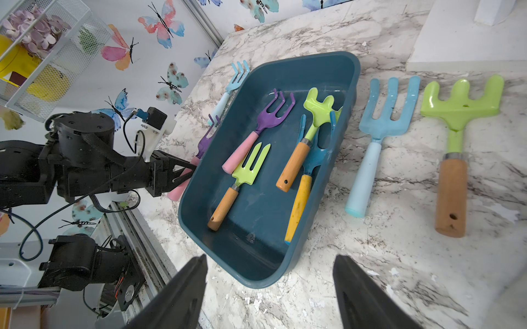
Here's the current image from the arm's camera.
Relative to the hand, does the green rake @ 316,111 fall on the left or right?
right
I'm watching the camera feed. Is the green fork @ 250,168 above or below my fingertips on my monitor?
above
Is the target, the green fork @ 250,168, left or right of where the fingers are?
left
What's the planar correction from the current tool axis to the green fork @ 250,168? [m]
0.031 metres to the left; 0.087 metres down
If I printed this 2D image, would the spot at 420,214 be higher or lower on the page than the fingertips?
higher
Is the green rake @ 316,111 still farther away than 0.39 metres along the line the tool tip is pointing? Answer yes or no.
no
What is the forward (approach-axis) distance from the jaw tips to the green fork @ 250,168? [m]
around 0.267 metres
